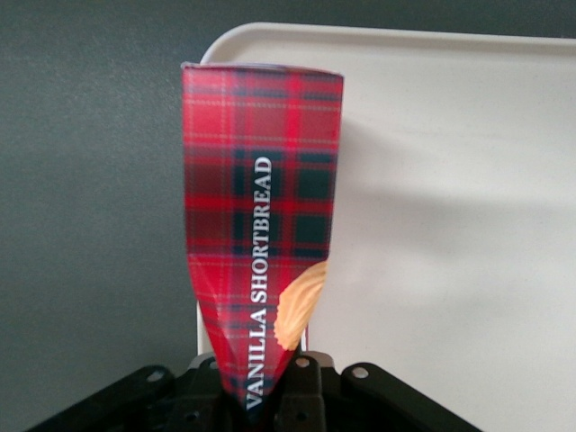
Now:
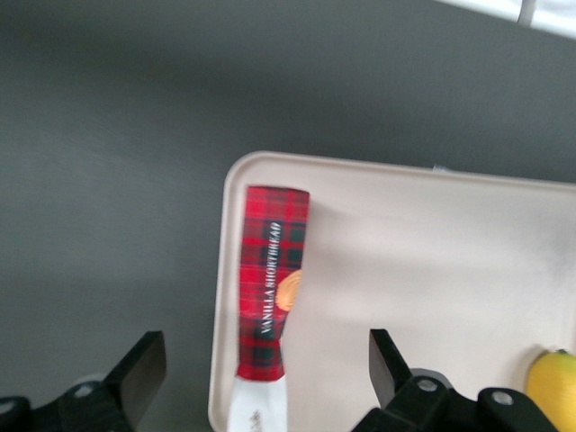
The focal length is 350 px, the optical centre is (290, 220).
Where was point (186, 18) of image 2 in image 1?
out of view
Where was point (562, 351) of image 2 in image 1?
out of view
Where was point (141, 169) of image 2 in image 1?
[59, 68]
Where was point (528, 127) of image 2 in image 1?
out of view
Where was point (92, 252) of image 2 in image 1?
[2, 208]
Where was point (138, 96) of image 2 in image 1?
out of view
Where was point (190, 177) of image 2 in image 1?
[140, 78]
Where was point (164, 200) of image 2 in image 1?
[102, 119]
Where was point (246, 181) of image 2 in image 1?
hidden
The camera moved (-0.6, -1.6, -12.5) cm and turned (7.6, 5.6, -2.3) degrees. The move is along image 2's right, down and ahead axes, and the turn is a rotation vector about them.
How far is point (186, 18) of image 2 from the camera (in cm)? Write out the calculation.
In image 1: out of view, so can't triangulate
Estimated depth ~ 30.2 cm
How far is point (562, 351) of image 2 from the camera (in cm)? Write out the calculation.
In image 1: out of view, so can't triangulate
Estimated depth ~ 35.5 cm
